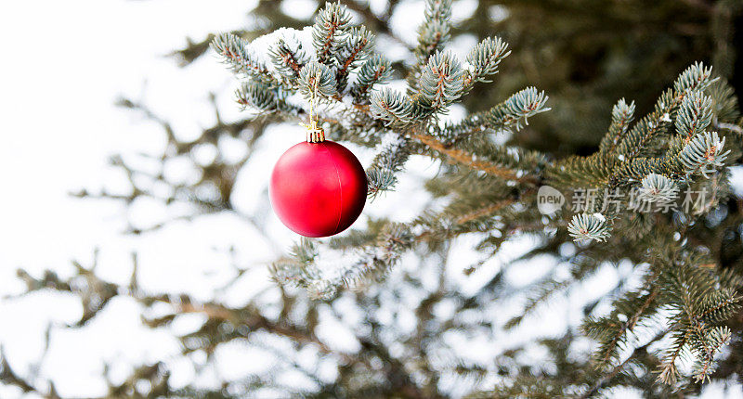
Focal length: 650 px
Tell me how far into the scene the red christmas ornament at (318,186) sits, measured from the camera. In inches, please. 15.6
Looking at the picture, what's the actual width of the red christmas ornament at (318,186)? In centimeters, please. 6.0
